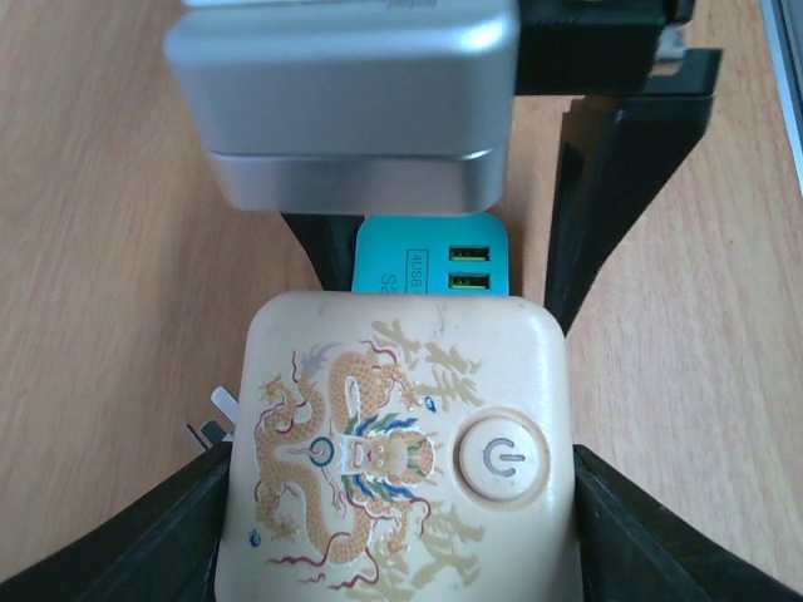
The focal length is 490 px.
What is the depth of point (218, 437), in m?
0.171
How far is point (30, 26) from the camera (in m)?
0.256
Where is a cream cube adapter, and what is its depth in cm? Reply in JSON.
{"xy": [403, 464], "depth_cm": 7.7}
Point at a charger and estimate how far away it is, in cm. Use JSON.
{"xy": [436, 256], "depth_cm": 15.3}
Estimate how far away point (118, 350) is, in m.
0.195
